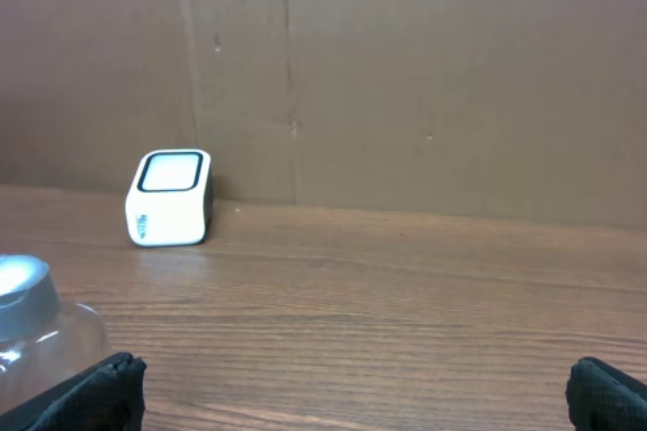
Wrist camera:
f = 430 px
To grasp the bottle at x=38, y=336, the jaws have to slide left.
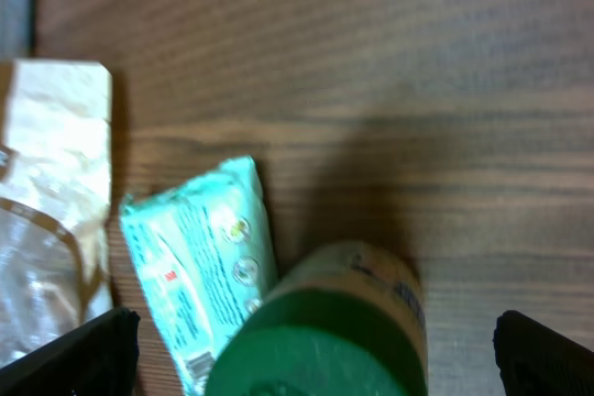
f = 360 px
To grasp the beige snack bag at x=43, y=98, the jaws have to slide left.
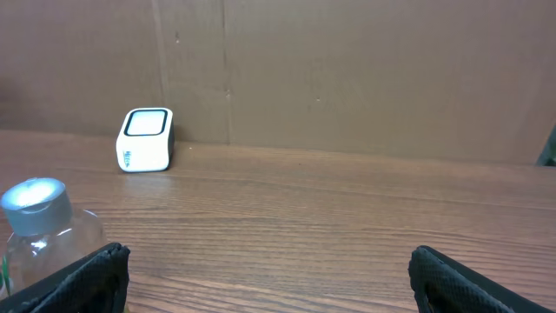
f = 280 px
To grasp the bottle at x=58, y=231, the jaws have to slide left.
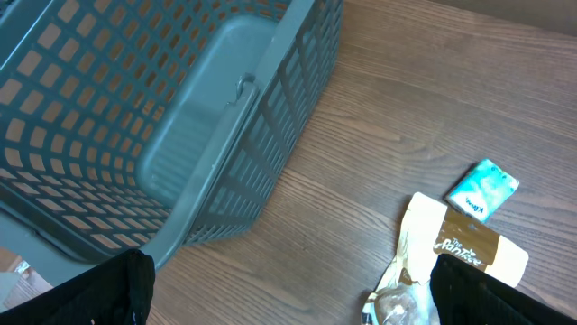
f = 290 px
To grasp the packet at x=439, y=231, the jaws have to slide right.
